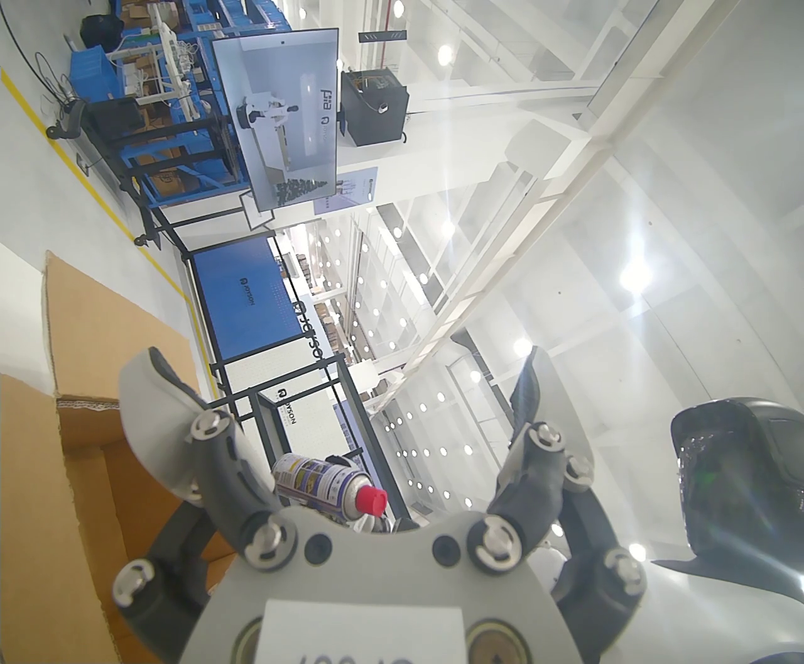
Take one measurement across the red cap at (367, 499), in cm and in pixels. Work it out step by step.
Physical size ≈ 3.9 cm
Endpoints: (356, 496), (386, 504)
Size in the image = √((386 - 356)² + (504 - 496)²) = 31 px
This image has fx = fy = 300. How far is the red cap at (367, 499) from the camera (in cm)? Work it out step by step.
Distance = focal length × physical size / size in the image = 300 × 3.9 / 31 = 37.7 cm
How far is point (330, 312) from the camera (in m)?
6.113
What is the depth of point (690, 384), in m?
3.728
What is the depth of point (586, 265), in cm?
447.7
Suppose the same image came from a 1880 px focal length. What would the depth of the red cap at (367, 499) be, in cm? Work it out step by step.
Distance = focal length × physical size / size in the image = 1880 × 3.9 / 31 = 236.5 cm
